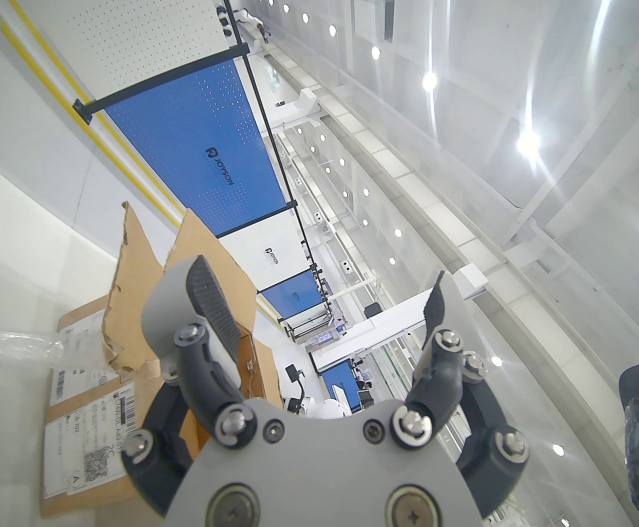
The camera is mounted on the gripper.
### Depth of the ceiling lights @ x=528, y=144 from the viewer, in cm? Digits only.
527.0

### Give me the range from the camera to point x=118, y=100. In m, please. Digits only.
1.521

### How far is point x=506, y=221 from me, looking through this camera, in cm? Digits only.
683.0

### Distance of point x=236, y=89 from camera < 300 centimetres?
Yes

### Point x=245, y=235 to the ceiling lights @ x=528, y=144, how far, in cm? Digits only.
666.8

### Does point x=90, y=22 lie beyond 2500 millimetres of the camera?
No

